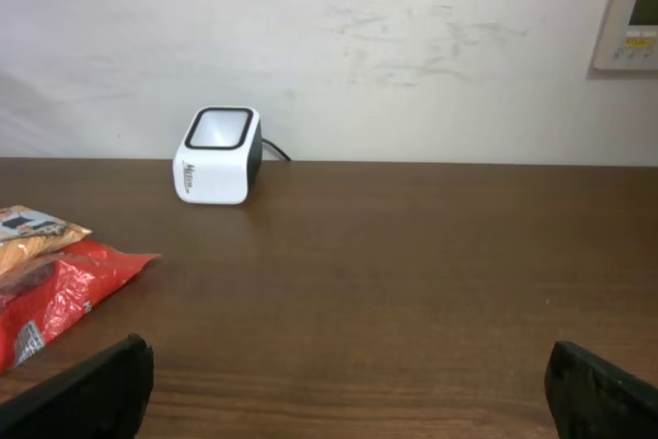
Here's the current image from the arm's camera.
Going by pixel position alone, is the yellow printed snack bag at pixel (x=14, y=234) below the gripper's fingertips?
no

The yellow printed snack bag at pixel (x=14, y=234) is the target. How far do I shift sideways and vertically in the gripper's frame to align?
11.9 in to the left and 4.0 in down

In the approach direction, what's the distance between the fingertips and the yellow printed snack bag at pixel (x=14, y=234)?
9.9 in

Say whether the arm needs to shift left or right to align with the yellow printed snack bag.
left

